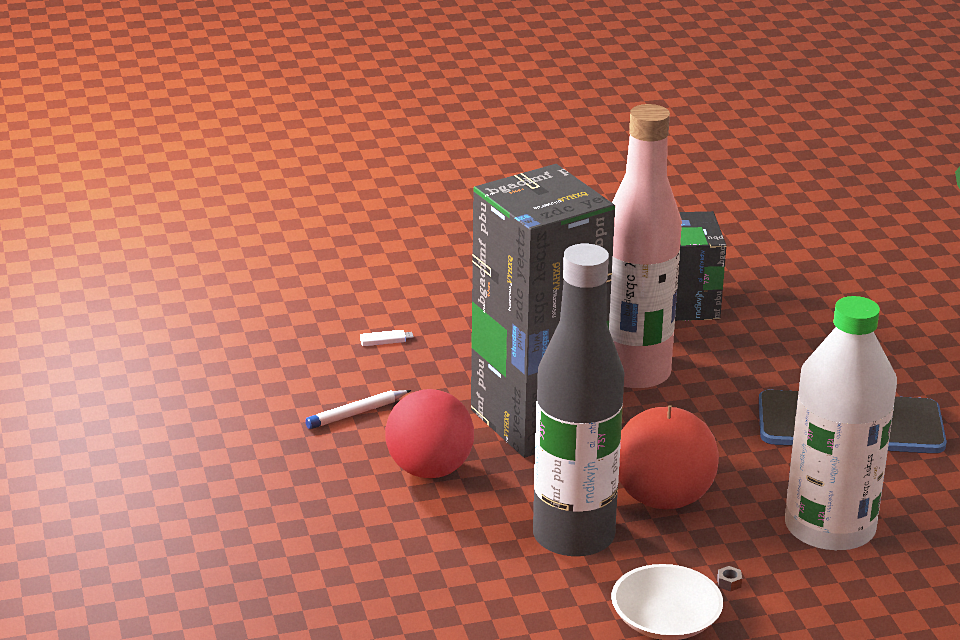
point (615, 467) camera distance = 145 centimetres.
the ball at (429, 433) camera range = 150 centimetres.
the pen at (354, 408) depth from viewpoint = 161 centimetres.
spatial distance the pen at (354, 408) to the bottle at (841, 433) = 40 centimetres.
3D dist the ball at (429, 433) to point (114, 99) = 76 centimetres.
